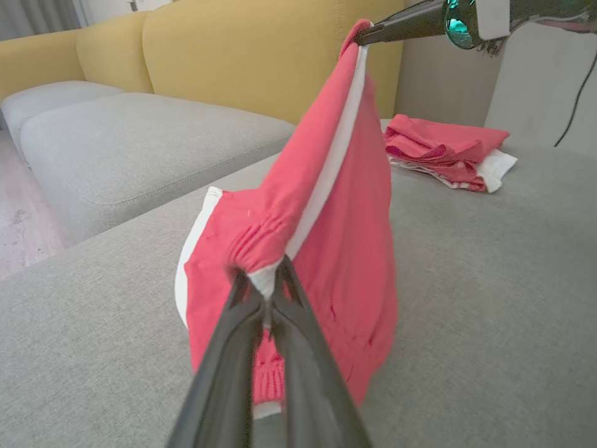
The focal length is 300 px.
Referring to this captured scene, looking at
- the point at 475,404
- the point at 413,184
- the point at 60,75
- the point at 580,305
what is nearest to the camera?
the point at 475,404

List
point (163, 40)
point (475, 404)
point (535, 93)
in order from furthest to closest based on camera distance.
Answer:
point (163, 40), point (535, 93), point (475, 404)

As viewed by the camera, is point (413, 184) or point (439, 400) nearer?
point (439, 400)

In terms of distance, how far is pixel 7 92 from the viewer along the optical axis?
186.8 cm

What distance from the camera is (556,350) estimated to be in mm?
223

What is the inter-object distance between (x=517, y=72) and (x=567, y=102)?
0.159 meters

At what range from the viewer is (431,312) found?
238 millimetres

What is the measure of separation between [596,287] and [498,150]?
24.2cm

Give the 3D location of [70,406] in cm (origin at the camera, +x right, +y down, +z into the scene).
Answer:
(-14.5, 11.7, 17.1)

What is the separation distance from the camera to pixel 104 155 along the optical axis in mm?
621

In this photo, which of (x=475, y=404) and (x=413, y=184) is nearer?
(x=475, y=404)

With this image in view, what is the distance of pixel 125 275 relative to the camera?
0.892 ft

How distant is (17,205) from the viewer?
1.206 m

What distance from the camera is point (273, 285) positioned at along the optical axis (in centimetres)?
8.7

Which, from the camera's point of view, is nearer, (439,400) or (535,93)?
(439,400)

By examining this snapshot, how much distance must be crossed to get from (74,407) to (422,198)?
37.6 centimetres

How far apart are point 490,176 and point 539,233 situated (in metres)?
0.095

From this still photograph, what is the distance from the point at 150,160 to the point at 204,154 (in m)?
0.108

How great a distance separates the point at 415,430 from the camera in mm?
173

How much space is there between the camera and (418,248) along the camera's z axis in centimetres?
29.6

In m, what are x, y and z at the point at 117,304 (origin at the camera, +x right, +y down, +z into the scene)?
(-0.153, 0.068, 0.240)

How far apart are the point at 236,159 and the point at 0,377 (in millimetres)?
528

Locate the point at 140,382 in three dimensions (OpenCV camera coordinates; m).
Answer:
(-0.104, 0.105, 0.185)
